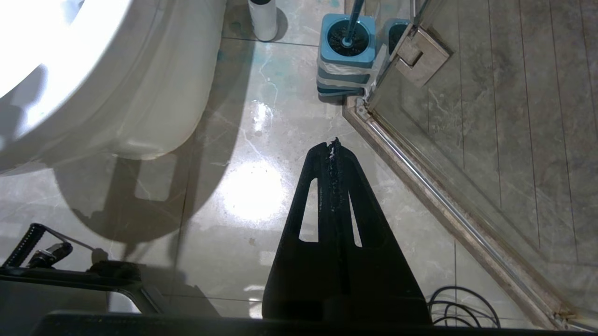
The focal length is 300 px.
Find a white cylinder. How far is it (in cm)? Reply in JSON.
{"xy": [263, 21], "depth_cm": 65.6}
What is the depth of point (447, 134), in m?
0.509
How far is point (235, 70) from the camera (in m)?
0.702
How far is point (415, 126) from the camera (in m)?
0.527
